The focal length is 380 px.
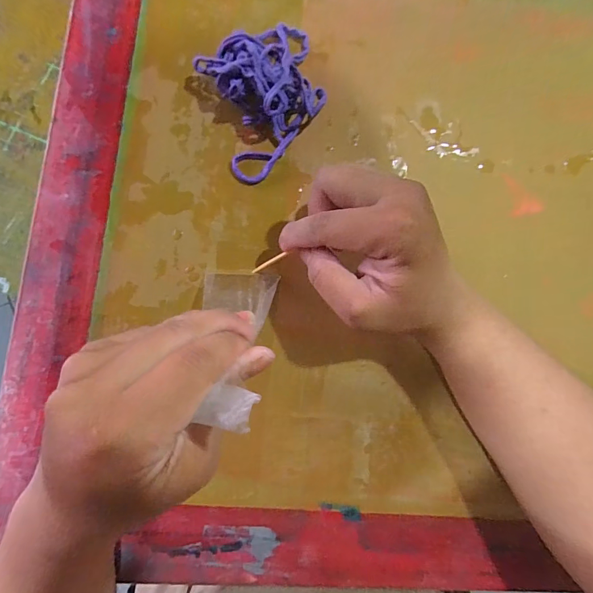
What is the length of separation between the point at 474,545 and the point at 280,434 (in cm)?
13.5

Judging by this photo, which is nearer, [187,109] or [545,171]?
[187,109]

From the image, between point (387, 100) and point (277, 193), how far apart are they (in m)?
0.10

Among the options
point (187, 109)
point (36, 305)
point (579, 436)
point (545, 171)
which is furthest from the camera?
point (545, 171)

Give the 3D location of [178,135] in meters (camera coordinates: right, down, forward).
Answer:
(-0.074, -0.100, 0.239)

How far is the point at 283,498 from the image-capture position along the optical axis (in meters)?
0.22

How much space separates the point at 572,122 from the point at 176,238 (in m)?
0.29

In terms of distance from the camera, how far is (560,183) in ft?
0.88

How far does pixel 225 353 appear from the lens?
0.468 ft

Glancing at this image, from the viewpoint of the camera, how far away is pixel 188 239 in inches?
9.11

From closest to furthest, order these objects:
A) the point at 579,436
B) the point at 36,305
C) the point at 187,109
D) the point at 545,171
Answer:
the point at 579,436 < the point at 36,305 < the point at 187,109 < the point at 545,171

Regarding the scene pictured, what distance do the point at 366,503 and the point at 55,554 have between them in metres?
0.16

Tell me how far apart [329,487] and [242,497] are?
1.98 inches

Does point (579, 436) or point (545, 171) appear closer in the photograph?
point (579, 436)

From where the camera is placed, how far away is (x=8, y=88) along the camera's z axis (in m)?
0.25

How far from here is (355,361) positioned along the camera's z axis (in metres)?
0.23

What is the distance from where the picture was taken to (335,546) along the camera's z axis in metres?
0.22

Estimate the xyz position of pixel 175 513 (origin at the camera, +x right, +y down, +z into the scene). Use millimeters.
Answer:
(-67, 121, 214)

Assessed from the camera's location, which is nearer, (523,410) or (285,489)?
(523,410)

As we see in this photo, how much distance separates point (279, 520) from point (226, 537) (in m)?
0.03

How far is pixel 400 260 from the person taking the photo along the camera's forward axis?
180 millimetres

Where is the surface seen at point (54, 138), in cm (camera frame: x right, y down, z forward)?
(-14.5, -9.5, 23.0)

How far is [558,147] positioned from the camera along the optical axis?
10.70 inches
